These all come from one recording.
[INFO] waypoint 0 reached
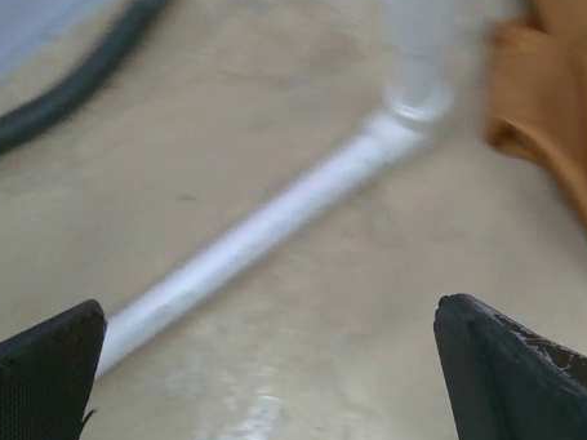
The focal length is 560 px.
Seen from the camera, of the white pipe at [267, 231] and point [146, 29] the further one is point [146, 29].
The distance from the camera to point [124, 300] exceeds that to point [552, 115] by 0.086 metres.
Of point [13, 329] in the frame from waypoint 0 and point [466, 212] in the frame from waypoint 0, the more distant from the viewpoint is point [13, 329] in the frame from waypoint 0.
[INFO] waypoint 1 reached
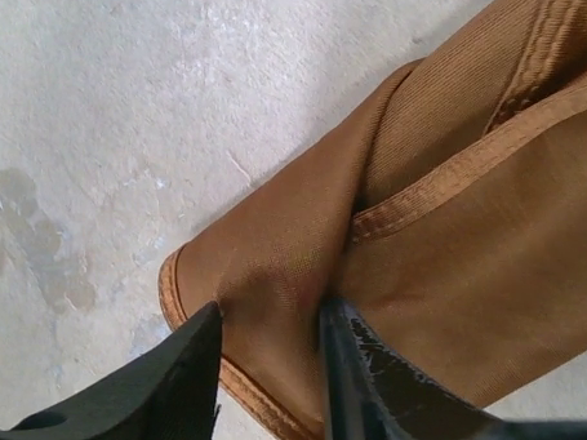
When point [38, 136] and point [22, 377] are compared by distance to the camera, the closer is point [38, 136].
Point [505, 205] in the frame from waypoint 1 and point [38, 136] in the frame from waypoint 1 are 0.144 metres apart.
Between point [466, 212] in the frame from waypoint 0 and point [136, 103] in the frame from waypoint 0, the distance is 0.249 metres.
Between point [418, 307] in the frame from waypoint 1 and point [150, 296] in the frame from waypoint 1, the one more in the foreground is point [418, 307] in the frame from waypoint 1.
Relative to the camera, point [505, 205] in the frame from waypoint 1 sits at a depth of 0.133 metres.
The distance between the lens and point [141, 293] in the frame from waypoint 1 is 0.196 metres.
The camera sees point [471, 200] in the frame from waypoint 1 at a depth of 0.134 metres.
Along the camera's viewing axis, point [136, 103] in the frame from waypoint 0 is 0.413 metres out.
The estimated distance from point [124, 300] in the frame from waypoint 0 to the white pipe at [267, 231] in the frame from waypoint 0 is 0.115 metres.
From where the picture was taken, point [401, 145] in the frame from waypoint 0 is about 0.331 metres away.
